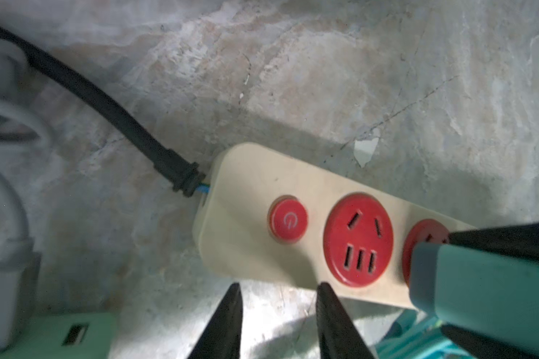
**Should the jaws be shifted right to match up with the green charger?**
Nope.

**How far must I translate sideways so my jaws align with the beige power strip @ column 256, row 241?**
0.009 metres to the left.

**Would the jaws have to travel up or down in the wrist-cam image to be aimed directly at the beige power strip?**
Up.

